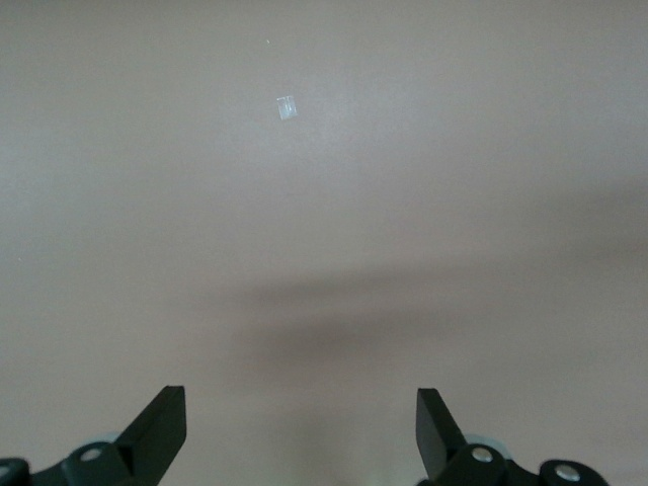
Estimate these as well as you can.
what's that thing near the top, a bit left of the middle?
it's a small pale, whitish scrap, maybe a bit of plastic or tape.
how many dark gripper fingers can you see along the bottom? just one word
two
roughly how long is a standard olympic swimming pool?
an olympic pool is 50 metres long.
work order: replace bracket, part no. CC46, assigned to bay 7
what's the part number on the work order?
it's CC46
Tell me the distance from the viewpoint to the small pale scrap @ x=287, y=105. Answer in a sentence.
Its depth is about 56.2 cm.
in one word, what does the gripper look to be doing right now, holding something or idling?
idling
